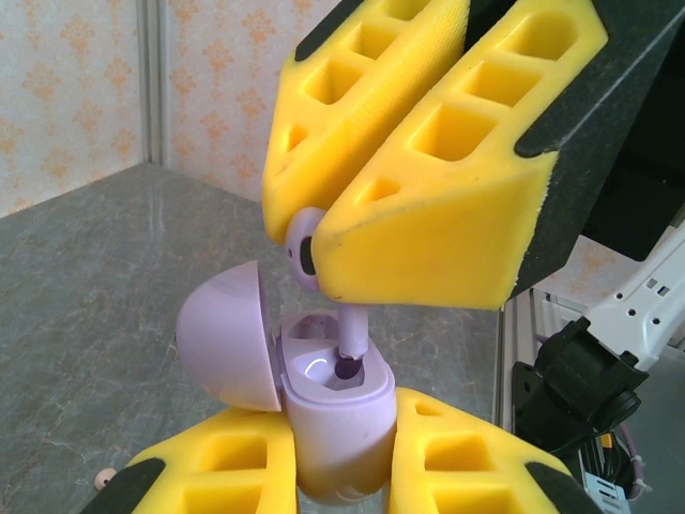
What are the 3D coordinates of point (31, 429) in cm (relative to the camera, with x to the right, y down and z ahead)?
(-26.5, 14.9, 36.1)

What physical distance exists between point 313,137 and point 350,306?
32 millimetres

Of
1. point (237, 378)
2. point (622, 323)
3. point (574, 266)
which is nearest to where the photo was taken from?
point (237, 378)

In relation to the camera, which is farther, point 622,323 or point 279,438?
point 622,323

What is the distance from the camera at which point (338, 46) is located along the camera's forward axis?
8.6 cm

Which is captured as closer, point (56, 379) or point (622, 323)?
point (622, 323)

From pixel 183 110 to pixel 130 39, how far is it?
0.14 meters

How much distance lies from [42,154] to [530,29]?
0.76 m

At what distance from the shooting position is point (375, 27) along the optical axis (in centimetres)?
8.5

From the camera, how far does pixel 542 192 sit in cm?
6.2

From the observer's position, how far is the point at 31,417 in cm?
37.0

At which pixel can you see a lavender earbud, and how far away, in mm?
[303, 241], 72 mm

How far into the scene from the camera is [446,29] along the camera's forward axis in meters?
0.08

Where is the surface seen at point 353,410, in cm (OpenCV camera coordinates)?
(0.3, 2.4, 6.7)

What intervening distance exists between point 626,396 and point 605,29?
402 mm

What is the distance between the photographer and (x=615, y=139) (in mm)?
73

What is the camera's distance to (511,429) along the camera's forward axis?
1.540 feet

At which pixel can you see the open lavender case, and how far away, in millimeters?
(332,418), 67 millimeters

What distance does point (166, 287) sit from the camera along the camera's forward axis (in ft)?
1.78
